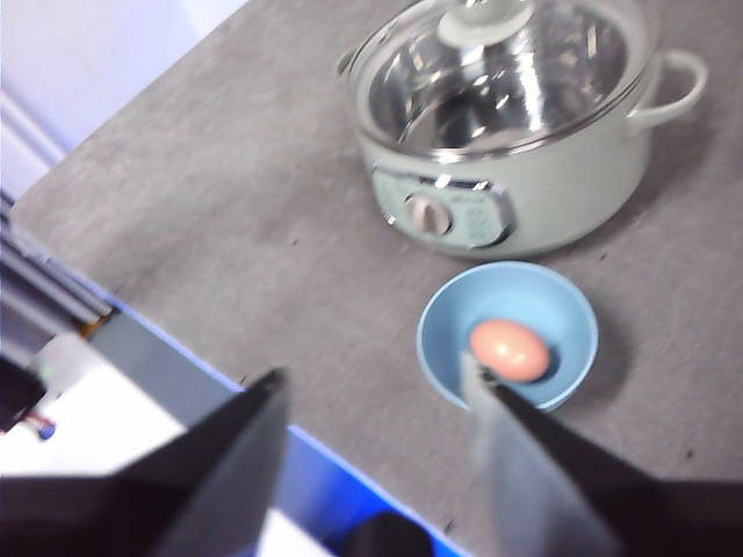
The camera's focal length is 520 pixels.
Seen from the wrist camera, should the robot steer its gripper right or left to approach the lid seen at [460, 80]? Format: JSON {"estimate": "right"}
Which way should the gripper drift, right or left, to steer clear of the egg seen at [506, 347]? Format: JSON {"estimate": "left"}
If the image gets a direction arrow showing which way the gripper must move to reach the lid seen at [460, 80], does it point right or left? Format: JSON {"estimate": "right"}
